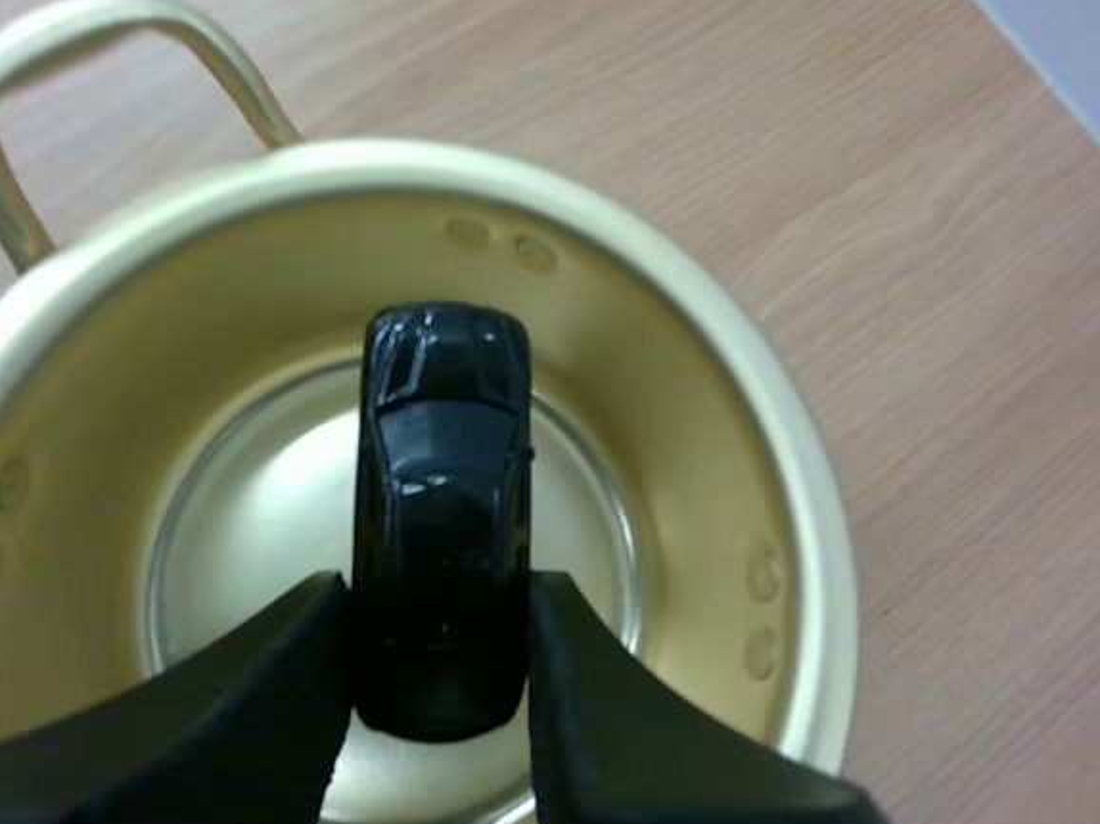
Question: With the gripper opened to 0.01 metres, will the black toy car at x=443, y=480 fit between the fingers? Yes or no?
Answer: No

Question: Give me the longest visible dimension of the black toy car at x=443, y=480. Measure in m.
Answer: close to 0.067 metres

